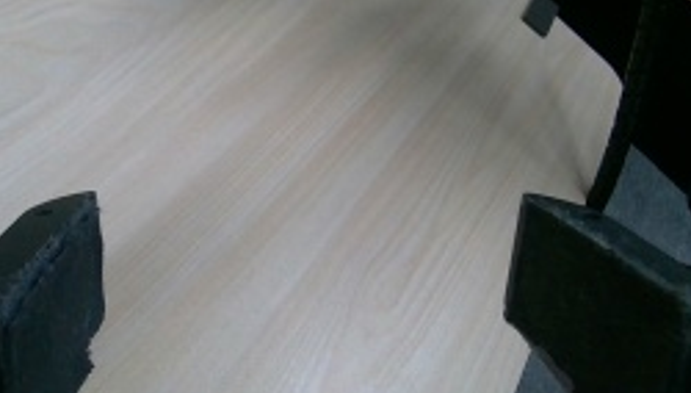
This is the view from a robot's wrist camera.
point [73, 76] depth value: 9.0 inches
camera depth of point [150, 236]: 8.5 inches
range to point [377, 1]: 13.9 inches
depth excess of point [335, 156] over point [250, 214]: 1.5 inches
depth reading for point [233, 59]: 10.9 inches
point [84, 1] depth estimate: 9.7 inches
